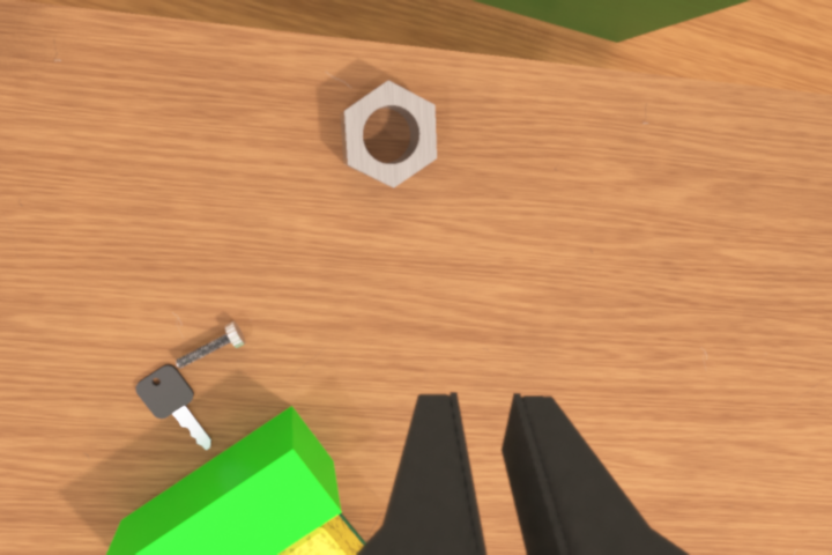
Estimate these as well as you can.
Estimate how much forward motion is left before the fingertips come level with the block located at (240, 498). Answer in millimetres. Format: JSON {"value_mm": 93}
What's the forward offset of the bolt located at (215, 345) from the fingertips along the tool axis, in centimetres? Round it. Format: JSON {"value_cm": 15}
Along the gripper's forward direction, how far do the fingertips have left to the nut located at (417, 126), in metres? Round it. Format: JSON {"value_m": 0.18}
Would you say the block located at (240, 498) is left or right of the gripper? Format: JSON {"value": "left"}
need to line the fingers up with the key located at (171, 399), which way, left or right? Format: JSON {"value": "left"}
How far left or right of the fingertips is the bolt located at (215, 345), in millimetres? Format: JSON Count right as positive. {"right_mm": -84}
